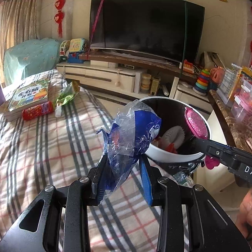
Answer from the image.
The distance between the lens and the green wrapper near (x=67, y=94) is 30.1 centimetres.
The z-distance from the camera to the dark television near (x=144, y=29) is 88.2 centimetres.
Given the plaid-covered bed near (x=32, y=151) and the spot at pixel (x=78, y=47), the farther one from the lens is the spot at pixel (x=78, y=47).
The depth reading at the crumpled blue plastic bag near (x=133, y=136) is 11.3 centimetres.
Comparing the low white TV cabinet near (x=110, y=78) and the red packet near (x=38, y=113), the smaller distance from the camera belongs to the red packet.
